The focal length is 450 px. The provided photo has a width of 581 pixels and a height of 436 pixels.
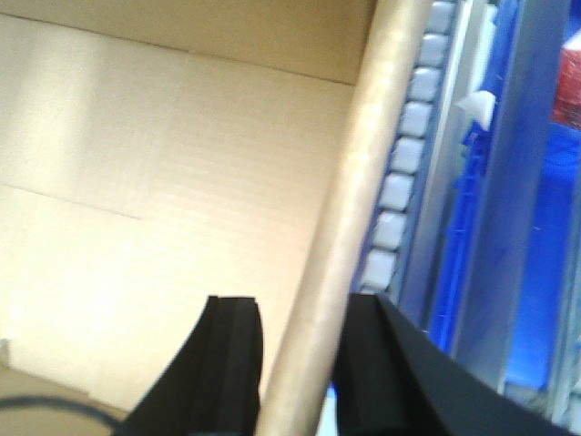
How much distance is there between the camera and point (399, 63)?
11.8 centimetres

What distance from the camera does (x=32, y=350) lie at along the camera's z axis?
325 mm

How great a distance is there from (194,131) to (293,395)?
0.26m

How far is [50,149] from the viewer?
34.0cm

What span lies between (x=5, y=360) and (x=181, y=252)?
147 millimetres

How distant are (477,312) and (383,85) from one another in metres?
0.26

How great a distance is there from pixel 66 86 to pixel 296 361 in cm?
32.3

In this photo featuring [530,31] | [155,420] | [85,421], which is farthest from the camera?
[530,31]

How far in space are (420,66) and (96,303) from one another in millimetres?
347

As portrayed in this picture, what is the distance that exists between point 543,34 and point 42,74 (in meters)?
0.41

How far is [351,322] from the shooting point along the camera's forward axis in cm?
10.6

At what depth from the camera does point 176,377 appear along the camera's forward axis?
8.8 centimetres

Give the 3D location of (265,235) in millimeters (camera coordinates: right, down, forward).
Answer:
(-17, 12, 312)

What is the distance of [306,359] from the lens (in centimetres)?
9.8

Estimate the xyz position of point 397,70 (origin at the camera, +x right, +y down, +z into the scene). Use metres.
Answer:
(0.028, -0.039, 0.118)

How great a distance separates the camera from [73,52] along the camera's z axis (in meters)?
0.34

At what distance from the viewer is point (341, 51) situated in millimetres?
258

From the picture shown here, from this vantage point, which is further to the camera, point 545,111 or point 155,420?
point 545,111

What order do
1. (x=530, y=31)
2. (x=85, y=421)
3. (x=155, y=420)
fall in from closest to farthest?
(x=155, y=420) → (x=85, y=421) → (x=530, y=31)

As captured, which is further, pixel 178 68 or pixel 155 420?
pixel 178 68

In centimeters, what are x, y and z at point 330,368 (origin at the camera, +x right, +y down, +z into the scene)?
(0.9, 3.3, 10.0)

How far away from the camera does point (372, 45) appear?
0.12 m
